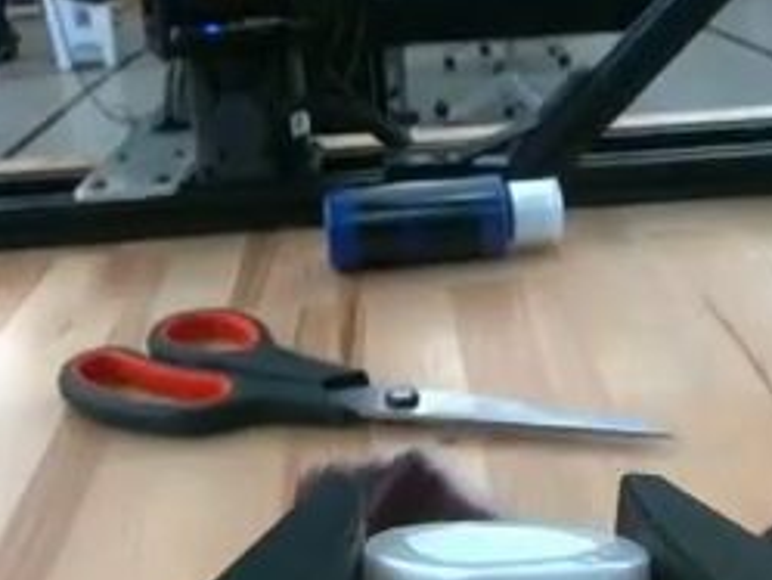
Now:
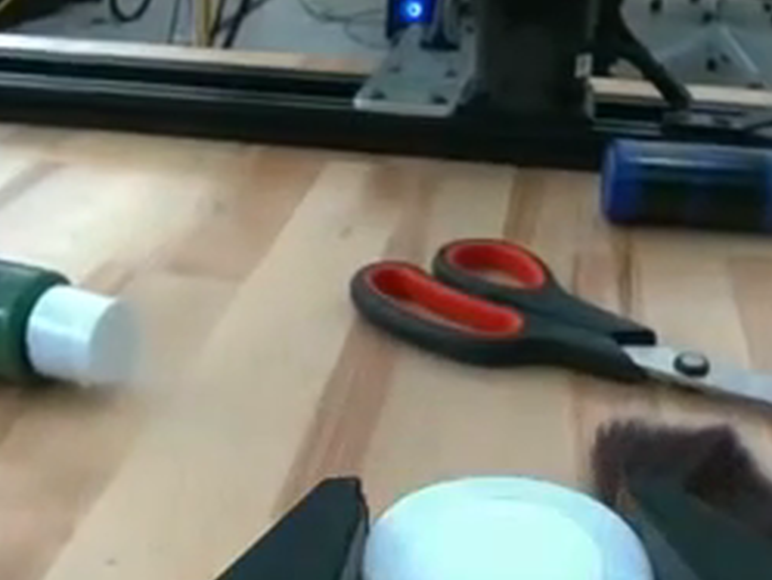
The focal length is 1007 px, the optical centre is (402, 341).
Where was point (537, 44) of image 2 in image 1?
[247, 112]
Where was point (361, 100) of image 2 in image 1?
[82, 192]
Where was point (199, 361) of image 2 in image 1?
out of view
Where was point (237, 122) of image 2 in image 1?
out of view
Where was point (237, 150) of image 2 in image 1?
out of view
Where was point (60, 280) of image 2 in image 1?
out of view
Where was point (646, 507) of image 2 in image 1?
on the gripper
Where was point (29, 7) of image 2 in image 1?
out of view
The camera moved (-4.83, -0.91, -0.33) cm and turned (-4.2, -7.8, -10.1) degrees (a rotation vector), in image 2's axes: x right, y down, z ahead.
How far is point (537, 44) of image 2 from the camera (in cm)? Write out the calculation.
Match in image 1: (247, 112)
Lens distortion: small
With the camera's turn undone = (247, 112) rotated by (4.2, 7.8, 10.1) degrees = (432, 24)
Disparity in x = 432 − 537 = -105 px
Pixels from centre = 432 − 402 = 30 px
Depth = (focal length × move right − pixels from centre × move ahead) / disparity = (1007 × (-4.83) − 30 × (-0.33)) / (-105) = (-4863.81 − (-9.9)) / (-105) = -4853.91 / (-105) = 46.2 cm
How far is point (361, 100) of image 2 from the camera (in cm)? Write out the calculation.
Match in image 1: (82, 192)
Lens distortion: small
With the camera's turn undone = (82, 192) rotated by (4.2, 7.8, 10.1) degrees = (260, 80)
Disparity in x = 260 − 361 = -101 px
Pixels from centre = 260 − 402 = -142 px
Depth = (focal length × move right − pixels from centre × move ahead) / disparity = (1007 × (-4.83) − (-142) × (-0.33)) / (-101) = (-4863.81 − 46.86) / (-101) = -4910.67 / (-101) = 48.6 cm
